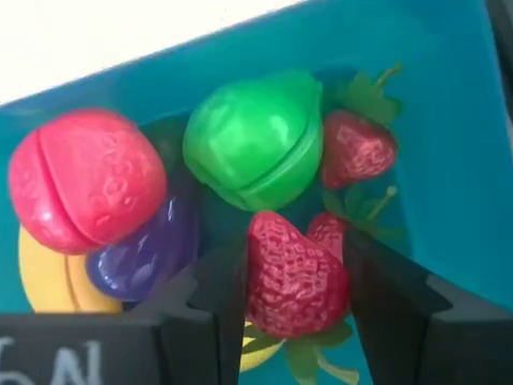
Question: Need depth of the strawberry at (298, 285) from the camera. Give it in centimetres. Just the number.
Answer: 9

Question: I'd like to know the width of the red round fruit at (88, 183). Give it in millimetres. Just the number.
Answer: 41

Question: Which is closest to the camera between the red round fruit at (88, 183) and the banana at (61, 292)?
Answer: red round fruit

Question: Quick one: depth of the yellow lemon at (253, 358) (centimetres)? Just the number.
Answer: 13

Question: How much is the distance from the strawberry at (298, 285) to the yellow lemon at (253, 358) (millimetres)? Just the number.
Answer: 57

